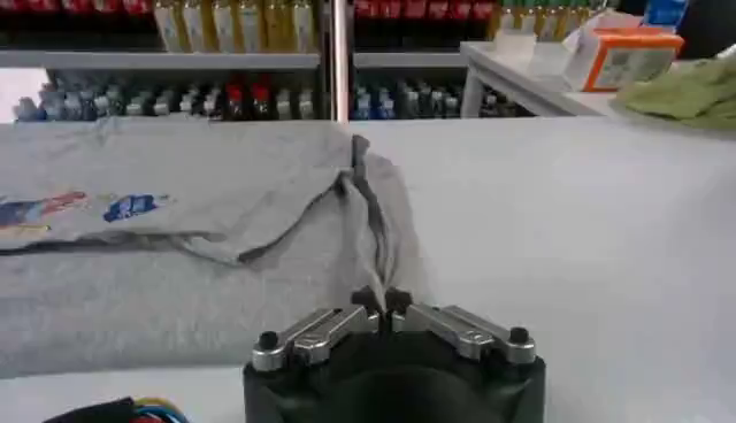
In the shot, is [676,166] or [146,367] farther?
[676,166]

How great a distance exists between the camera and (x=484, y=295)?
237mm

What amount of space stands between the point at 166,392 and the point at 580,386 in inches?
7.87

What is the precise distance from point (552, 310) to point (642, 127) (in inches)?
16.57

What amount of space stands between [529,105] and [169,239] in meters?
0.732

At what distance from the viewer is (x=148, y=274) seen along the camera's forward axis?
23.6 cm

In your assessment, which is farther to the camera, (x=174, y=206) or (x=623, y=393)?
(x=174, y=206)

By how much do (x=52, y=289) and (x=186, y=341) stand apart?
0.316 ft

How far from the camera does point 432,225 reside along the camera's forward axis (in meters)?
0.297

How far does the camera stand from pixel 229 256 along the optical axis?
24.6cm

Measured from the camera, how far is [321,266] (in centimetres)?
24.6

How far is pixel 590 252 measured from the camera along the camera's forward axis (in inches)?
10.92

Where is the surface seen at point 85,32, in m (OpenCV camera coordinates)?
(-0.771, -0.499, 1.012)

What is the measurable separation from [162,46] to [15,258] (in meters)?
1.021

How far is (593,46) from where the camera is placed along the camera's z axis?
0.626 meters

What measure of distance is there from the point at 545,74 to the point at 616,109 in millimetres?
222

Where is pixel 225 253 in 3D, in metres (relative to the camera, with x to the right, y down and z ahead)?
(-0.096, 0.023, 0.248)

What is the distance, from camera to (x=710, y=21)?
901 millimetres

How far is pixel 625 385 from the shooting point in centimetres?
18.9

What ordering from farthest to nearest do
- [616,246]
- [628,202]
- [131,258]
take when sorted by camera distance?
[628,202] → [616,246] → [131,258]

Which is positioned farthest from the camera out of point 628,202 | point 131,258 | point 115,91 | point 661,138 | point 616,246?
point 115,91

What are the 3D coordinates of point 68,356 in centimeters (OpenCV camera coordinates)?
(-15.2, 6.9, 18.8)

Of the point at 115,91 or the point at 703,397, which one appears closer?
the point at 703,397
